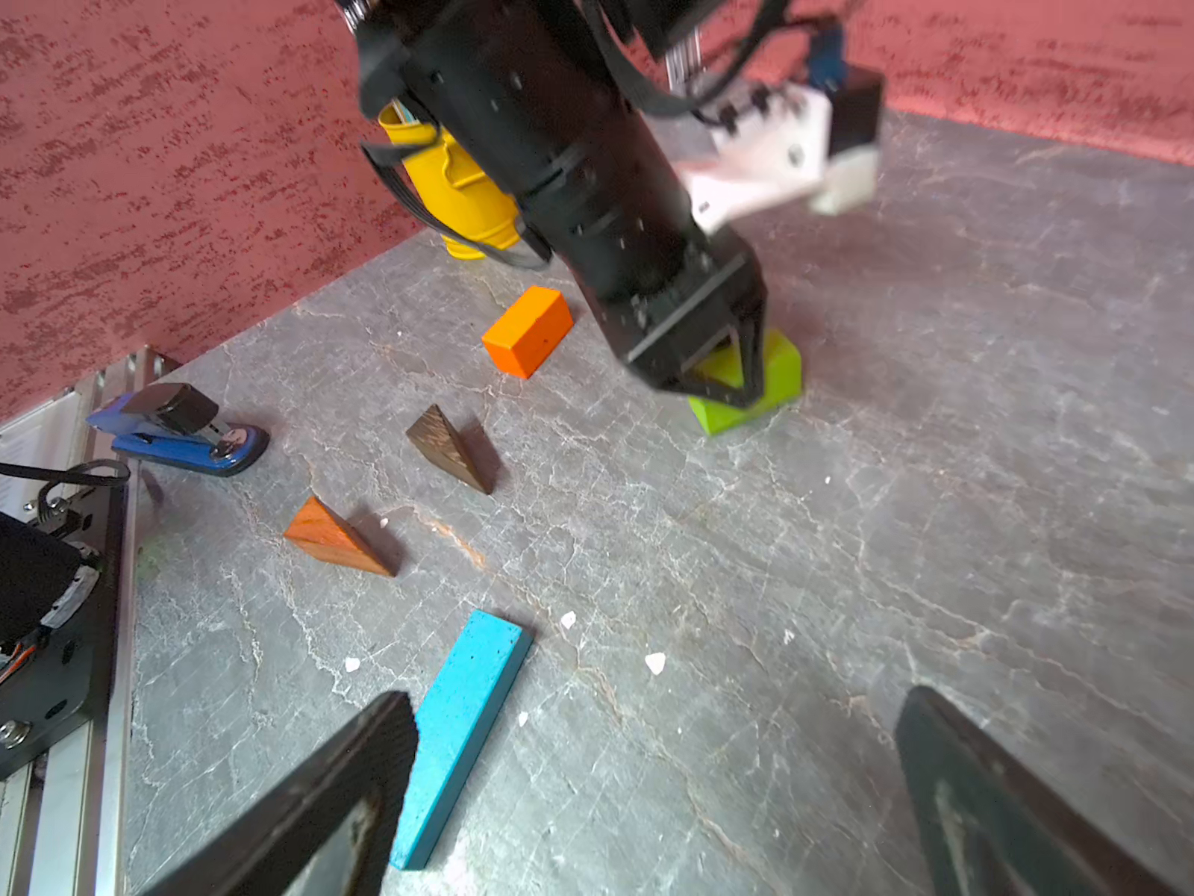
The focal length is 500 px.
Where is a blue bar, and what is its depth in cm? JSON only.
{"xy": [469, 714], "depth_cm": 21.5}
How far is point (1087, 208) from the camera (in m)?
0.342
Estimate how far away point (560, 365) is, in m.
0.365
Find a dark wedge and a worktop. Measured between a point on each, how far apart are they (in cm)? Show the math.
Dark wedge: pixel (451, 449), depth ≈ 29.4 cm
Worktop: pixel (1027, 467), depth ≈ 24.3 cm
Offset across the image ≈ 29.8 cm
Depth offset = 29.4 − 24.3 = 5.1 cm
Straight-line distance = √(offset across the image² + depth offset²) = √(29.8² + 5.1²) = 30.2 cm
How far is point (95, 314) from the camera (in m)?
0.495
